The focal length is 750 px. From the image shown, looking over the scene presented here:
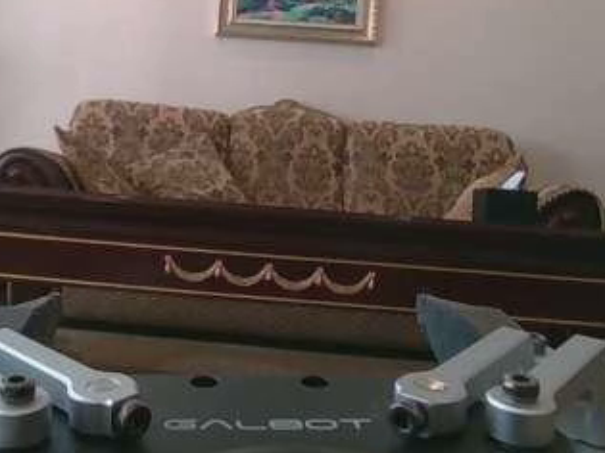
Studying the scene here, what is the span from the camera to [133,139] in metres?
3.32

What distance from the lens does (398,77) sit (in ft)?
12.17

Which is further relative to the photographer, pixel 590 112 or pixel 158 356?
pixel 590 112

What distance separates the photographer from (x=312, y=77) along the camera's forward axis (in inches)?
145.19

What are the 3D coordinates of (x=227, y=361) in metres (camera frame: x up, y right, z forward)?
(-0.426, -0.243, 2.443)

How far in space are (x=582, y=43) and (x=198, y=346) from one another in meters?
2.42

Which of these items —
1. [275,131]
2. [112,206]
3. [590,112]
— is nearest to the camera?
[112,206]

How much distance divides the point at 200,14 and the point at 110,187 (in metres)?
1.22

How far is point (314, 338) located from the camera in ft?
9.30

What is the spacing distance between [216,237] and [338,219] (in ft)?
0.86

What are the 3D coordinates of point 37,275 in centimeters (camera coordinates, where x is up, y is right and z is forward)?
(-10.8, -57.4, 159.6)

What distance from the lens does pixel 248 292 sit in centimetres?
162.9

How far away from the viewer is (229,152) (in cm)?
338.2

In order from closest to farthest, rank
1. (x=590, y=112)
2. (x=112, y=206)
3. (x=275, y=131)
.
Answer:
1. (x=112, y=206)
2. (x=275, y=131)
3. (x=590, y=112)

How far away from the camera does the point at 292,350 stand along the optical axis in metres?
2.80

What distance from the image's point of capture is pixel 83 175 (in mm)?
2829

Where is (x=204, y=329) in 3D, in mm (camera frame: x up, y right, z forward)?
(-373, -364, 2794)

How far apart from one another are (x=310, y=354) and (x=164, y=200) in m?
1.31

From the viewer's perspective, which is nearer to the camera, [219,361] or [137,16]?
[219,361]

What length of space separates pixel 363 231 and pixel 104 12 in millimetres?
2533

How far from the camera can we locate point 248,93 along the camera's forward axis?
367.1 cm

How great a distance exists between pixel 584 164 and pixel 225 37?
182.8cm
